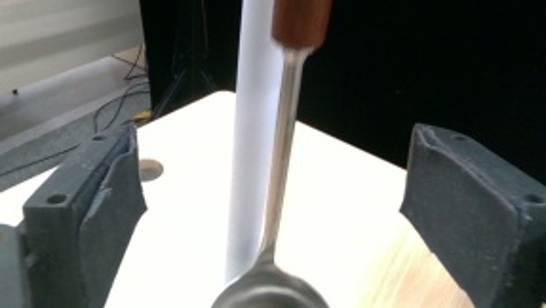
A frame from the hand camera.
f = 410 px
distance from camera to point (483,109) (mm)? Approximately 1105 millimetres.
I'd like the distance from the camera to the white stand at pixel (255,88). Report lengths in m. Approximately 0.165 metres.
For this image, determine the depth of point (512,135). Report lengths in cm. Approximately 110.0 centimetres.
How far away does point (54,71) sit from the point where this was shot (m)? Approximately 1.564 metres.
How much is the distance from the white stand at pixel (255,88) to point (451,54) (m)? Approximately 1.055 metres.
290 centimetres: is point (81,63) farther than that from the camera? Nope.
